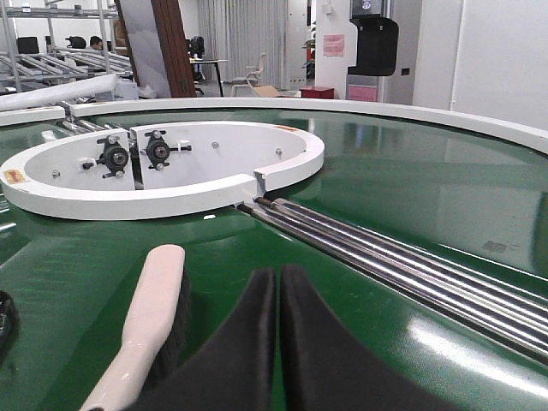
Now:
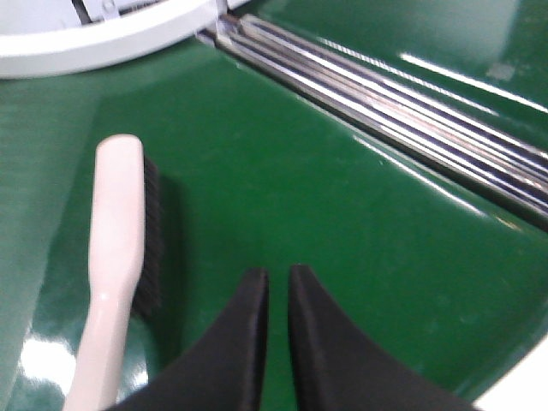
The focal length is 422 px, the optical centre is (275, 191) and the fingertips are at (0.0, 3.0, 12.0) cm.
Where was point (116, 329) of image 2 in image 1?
[139, 366]
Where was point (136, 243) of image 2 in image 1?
[168, 312]
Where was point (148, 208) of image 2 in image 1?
[180, 299]
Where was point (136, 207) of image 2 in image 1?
[173, 290]
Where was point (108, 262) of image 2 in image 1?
[142, 321]
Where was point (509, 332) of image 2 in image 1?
out of view
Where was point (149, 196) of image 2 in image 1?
[182, 293]
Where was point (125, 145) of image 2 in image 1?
[171, 250]
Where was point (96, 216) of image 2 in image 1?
[137, 292]
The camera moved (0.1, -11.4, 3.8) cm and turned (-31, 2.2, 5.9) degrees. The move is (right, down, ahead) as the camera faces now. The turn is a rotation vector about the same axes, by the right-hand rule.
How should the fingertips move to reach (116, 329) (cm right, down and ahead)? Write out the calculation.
Same point in image 1: (139, 366)
Lens distortion: small
With the camera's turn undone = (139, 366) rotated by (31, -2.2, -5.9) degrees = (138, 142)
Parallax in y = 142 - 329 = -187 px
Pixels from centre = 142 - 191 = -49 px
Depth = (focal length * move down - pixels from centre * move ahead) / parallax = (422 * (-11.4) - (-49) * 3.8) / (-187) = (-4810.8 - (-186.2)) / (-187) = -4624.6 / (-187) = 24.7 cm
Right of the camera = (x - centre x) * depth / focal length = (116 - 275) * 24.7 / 422 = -9.3 cm
Down from the camera = (y - centre y) * depth / focal length = (329 - 191) * 24.7 / 422 = 8.1 cm
From the fingertips = (right, down, depth) - fingertips = (-9.3, 8.1, 24.7) - (0.0, 3.0, 12.0) = (-9.3, 5.1, 12.7) cm
Would closing now pinch that exact spot? no
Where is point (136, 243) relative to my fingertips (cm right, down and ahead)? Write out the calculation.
Same point in image 1: (168, 312)
Lens distortion: small
With the camera's turn undone = (168, 312) rotated by (31, -2.2, -5.9) degrees = (153, 90)
Parallax in y = 90 - 243 = -153 px
Pixels from centre = 90 - 191 = -101 px
Depth = (focal length * move down - pixels from centre * move ahead) / parallax = (422 * (-11.4) - (-101) * 3.8) / (-153) = (-4810.8 - (-383.8)) / (-153) = -4427 / (-153) = 28.9 cm
Right of the camera = (x - centre x) * depth / focal length = (136 - 275) * 28.9 / 422 = -9.5 cm
Down from the camera = (y - centre y) * depth / focal length = (243 - 191) * 28.9 / 422 = 3.6 cm
From the fingertips = (right, down, depth) - fingertips = (-9.5, 3.6, 28.9) - (0.0, 3.0, 12.0) = (-9.5, 0.6, 16.9) cm
Would closing now pinch that exact spot? no
